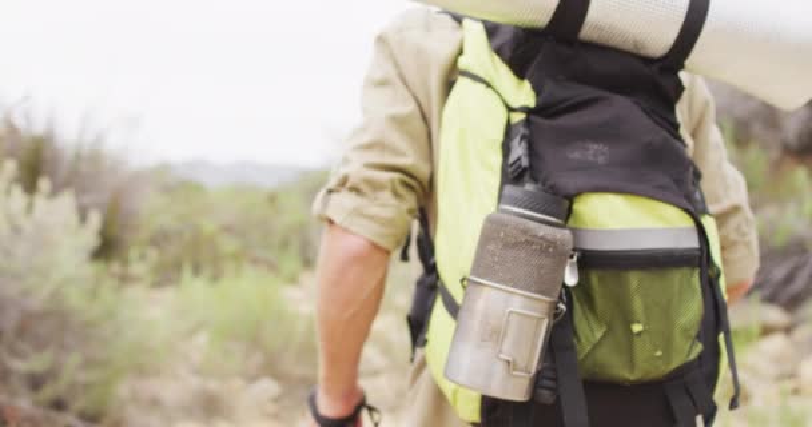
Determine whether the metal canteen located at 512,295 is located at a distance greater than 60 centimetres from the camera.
Yes.
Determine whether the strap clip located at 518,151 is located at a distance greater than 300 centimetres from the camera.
No.
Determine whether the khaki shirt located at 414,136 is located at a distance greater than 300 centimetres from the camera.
No.
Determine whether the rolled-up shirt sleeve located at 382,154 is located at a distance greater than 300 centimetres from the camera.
No.
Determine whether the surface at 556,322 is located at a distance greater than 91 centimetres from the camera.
Yes.
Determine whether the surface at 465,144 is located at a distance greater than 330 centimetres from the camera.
No.
